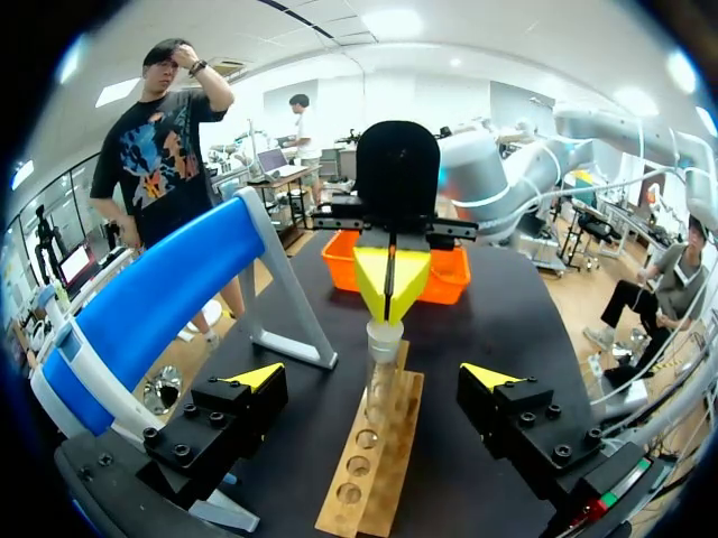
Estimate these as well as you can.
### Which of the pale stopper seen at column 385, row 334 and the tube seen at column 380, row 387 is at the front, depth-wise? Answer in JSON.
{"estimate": "pale stopper"}

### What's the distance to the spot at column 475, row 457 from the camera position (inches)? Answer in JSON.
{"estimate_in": 8.8}

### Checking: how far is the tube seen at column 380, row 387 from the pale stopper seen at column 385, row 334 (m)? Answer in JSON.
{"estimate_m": 0.058}

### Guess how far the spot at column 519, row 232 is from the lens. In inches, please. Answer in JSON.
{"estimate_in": 71.5}

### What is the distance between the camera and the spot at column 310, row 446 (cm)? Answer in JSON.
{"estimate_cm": 24.8}

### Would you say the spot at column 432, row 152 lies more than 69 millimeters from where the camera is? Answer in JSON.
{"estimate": true}

